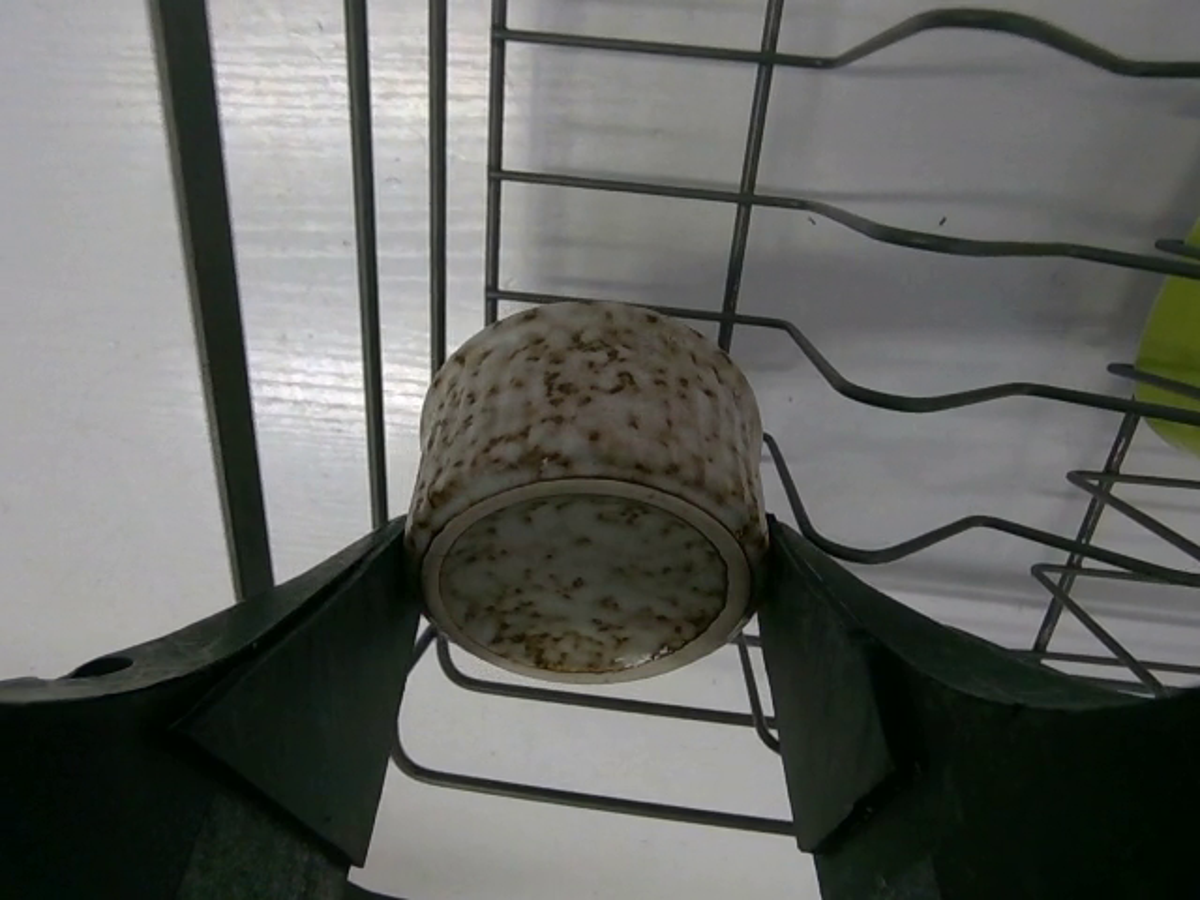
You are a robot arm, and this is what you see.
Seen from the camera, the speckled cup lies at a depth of 12 cm.
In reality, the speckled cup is 6 cm wide.
